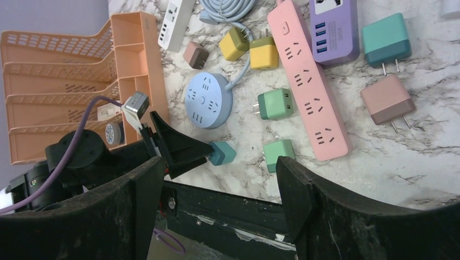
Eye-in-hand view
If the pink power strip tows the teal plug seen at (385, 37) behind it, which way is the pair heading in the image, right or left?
Left

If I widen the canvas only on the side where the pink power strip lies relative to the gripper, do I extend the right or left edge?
Right

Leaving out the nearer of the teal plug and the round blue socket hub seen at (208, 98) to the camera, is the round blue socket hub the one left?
Yes

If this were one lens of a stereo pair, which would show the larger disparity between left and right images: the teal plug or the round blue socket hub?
The teal plug

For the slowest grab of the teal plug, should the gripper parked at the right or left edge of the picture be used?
Left

